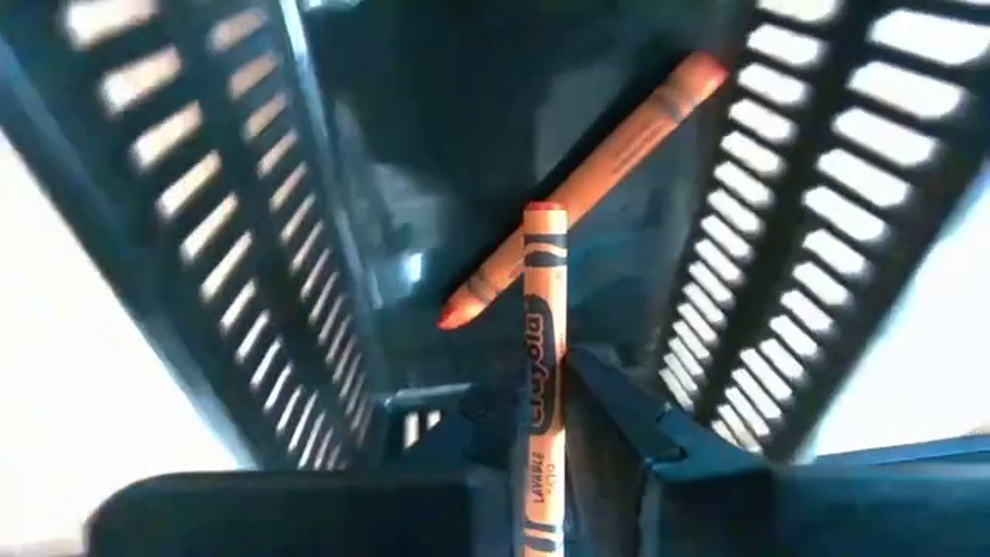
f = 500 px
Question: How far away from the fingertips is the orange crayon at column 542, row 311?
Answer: about 1.5 cm

